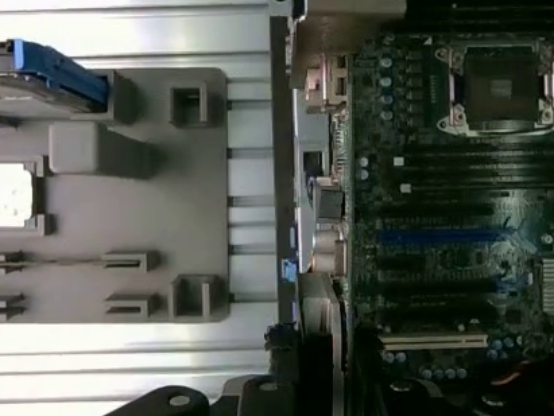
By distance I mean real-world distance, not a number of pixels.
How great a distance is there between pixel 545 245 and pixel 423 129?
13.5cm

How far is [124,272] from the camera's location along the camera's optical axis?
0.429 m

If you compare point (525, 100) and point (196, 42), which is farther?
point (196, 42)

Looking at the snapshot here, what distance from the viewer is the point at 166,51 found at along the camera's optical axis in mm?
440

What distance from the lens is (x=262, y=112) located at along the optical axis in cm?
43.9

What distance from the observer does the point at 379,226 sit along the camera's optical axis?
0.421 meters

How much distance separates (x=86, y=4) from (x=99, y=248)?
0.204 m

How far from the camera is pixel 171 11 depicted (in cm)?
43.9

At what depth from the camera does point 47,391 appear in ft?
1.480

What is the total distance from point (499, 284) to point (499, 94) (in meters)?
0.152

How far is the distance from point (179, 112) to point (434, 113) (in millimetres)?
201

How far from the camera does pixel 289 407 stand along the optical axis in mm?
102

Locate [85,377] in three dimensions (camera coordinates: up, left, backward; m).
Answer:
(-0.141, 0.159, -0.449)

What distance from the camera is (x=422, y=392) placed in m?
0.110

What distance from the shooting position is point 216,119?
0.437m

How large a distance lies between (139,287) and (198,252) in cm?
5.6

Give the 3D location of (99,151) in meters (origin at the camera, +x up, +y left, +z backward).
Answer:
(0.032, 0.100, -0.300)

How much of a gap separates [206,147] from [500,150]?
23.7cm

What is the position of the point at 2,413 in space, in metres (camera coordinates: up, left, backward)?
(-0.173, 0.231, -0.455)

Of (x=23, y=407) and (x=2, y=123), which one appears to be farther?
(x=23, y=407)
